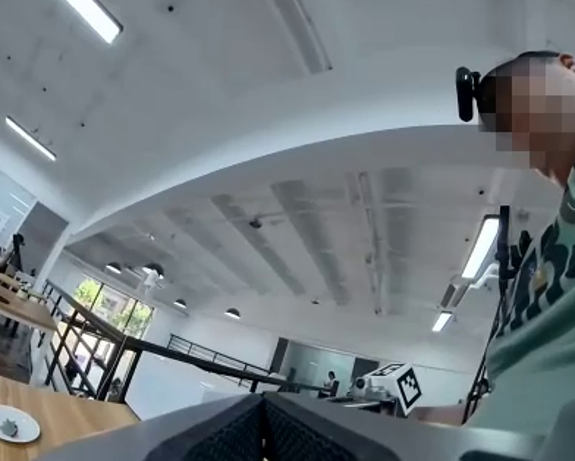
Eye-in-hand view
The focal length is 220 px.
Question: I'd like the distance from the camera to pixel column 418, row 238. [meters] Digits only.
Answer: 3.21

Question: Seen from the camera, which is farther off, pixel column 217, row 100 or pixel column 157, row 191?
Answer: pixel column 217, row 100

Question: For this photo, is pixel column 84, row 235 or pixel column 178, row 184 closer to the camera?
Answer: pixel column 178, row 184

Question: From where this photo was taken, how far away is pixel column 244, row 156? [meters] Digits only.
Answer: 1.36

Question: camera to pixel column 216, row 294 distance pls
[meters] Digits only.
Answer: 7.15

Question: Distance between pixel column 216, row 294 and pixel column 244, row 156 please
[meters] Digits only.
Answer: 6.73

